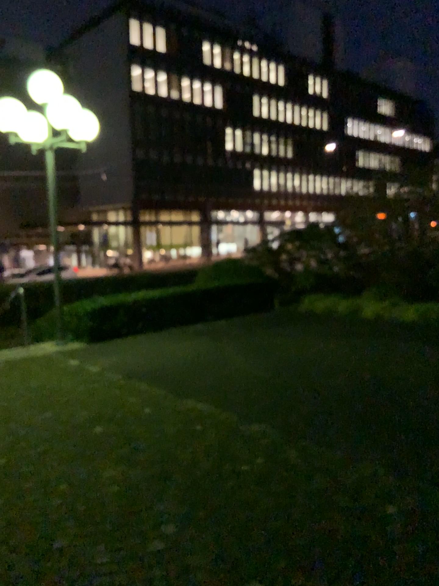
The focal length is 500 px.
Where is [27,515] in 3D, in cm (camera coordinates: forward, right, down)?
(289, -111, 133)

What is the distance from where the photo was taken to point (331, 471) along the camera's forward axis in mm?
3314

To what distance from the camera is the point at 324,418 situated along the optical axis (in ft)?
14.1

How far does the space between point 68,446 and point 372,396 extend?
9.30 ft

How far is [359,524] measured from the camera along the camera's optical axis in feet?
8.83

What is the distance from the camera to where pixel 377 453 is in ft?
11.8

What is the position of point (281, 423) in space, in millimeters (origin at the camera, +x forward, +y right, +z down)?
(4215, 532, 1161)

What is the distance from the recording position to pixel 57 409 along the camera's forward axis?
15.5ft

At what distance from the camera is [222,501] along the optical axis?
2.97 metres

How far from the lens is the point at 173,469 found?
11.2 ft

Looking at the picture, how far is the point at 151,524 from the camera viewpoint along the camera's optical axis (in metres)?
2.75

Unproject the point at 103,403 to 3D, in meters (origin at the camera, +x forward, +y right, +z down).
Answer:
(4.89, -1.14, 1.14)

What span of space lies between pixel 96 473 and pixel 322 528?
1561mm

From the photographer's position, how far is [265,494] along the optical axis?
3.05 m
